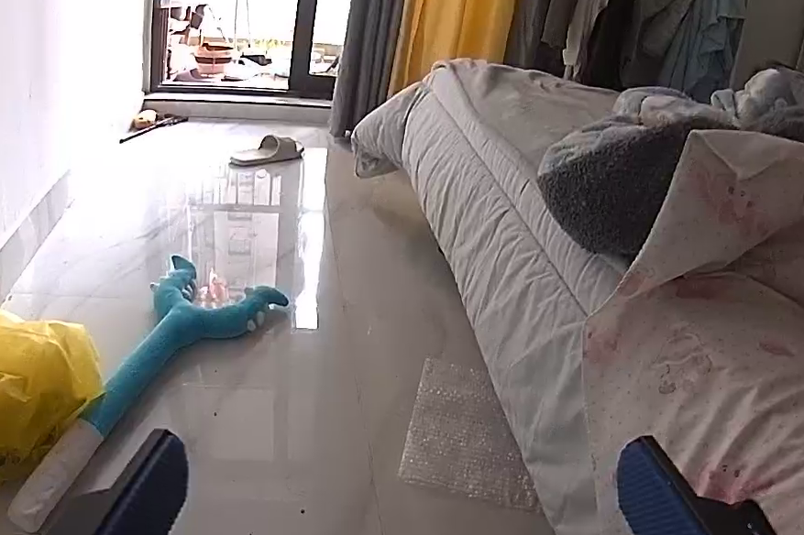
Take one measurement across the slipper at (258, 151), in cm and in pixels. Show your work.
Actual size ≈ 21.5 cm
Opposite edges: (231, 156), (298, 144)
Size in pixels = √((298 - 231)² + (156 - 144)²) = 68 px
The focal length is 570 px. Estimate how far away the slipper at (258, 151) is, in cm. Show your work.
Distance = focal length · actual size / size in pixels = 570 · 21.5 / 68 = 180.2 cm
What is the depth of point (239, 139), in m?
1.849
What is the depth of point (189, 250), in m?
1.185
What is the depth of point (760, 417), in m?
0.318
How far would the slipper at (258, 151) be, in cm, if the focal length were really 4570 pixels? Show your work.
Distance = focal length · actual size / size in pixels = 4570 · 21.5 / 68 = 1444.9 cm
